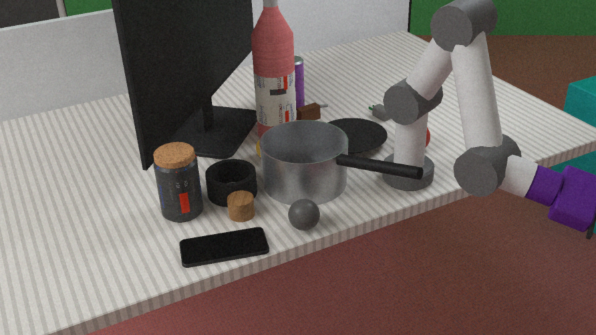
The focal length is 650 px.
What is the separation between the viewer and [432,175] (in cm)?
125.4

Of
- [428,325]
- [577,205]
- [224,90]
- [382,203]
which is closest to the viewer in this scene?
[577,205]

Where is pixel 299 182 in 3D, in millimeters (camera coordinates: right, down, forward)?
(3, 27, 1188)

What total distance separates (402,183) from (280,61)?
0.353 metres

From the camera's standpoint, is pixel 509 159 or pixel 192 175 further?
pixel 192 175

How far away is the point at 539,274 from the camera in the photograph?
6.866ft

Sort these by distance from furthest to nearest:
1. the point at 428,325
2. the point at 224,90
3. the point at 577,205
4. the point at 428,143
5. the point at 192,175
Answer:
the point at 428,325, the point at 224,90, the point at 428,143, the point at 192,175, the point at 577,205

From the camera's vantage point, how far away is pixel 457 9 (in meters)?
1.012

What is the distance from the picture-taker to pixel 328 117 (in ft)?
4.982

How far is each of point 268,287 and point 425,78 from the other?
3.745 ft

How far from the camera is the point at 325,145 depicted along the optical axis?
1.320 metres

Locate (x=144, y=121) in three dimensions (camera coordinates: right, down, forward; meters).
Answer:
(-0.273, -0.082, 1.147)

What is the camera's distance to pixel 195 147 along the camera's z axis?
1396mm

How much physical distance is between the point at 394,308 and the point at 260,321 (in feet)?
1.350

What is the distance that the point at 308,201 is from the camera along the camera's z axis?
1.137m

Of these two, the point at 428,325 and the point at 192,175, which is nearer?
the point at 192,175

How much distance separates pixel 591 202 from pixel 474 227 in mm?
1345

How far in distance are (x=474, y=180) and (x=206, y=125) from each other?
0.656m

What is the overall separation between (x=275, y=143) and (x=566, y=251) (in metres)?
1.336

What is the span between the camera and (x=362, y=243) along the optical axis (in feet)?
7.387

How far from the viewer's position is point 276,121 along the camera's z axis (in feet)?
4.584

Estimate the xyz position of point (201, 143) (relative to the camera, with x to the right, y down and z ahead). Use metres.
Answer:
(-0.211, -0.051, 1.410)

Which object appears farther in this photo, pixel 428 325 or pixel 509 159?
pixel 428 325
